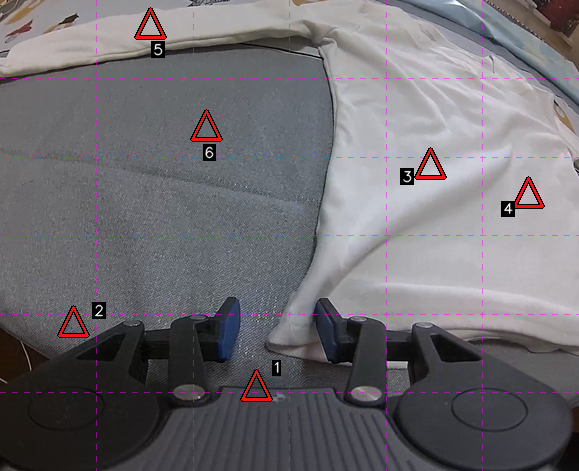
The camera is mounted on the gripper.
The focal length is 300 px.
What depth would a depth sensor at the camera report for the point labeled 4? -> 27.1cm.
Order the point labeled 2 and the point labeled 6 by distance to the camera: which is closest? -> The point labeled 2.
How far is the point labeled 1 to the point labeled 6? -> 19.9cm.
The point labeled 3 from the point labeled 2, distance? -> 30.9cm.
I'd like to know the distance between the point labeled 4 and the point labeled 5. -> 51.6cm.
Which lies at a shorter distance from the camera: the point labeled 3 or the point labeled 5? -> The point labeled 3.
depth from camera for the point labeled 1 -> 15.9cm.
